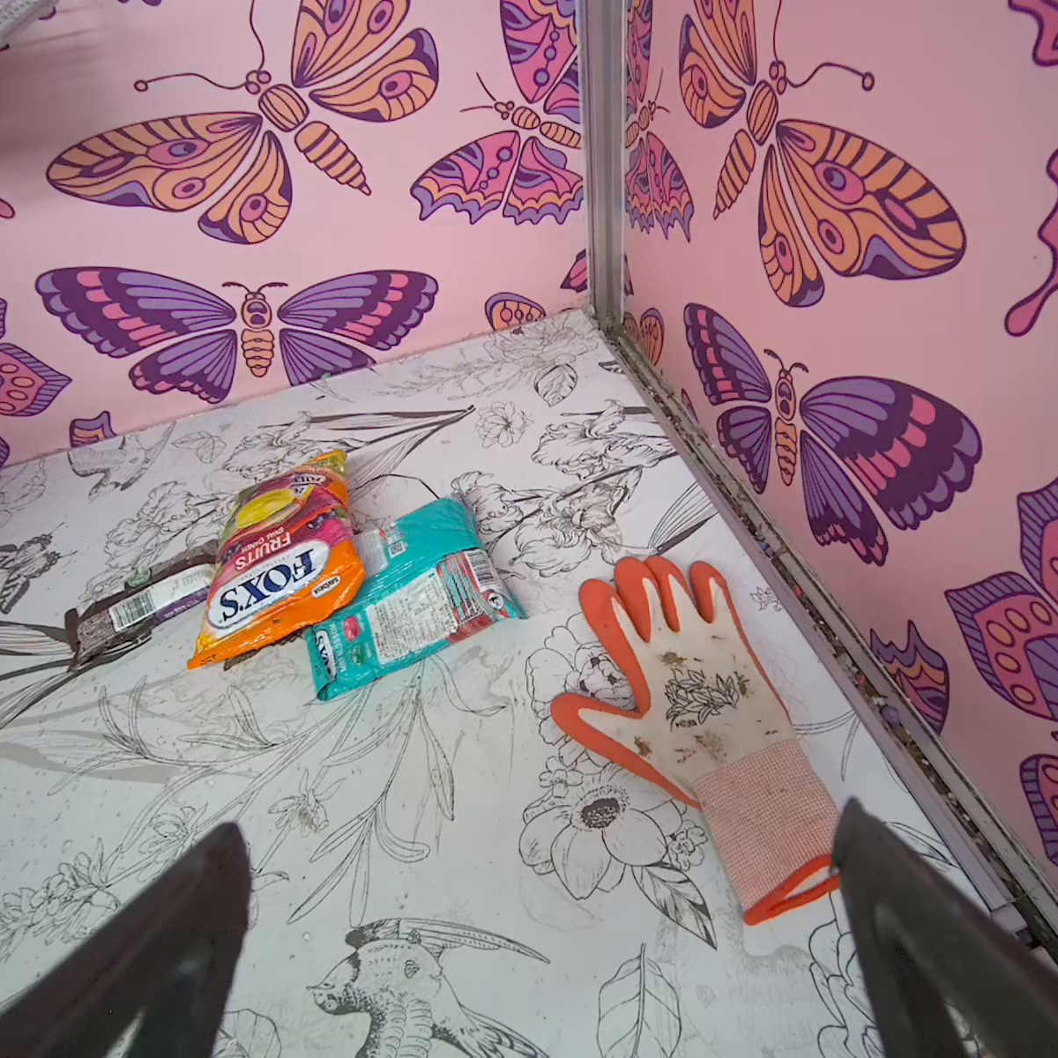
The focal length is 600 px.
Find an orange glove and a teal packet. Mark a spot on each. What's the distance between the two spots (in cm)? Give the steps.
Orange glove: pixel (706, 740), depth ≈ 35.6 cm
Teal packet: pixel (435, 597), depth ≈ 42.9 cm
Difference across the image ≈ 18.8 cm
Depth difference = 42.9 - 35.6 = 7.3 cm
Distance = sqrt(difference across the image^2 + depth difference^2) = sqrt(18.8^2 + 7.3^2) = 20.2 cm
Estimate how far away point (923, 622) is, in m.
0.384
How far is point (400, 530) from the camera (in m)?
0.466
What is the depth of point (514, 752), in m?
0.380
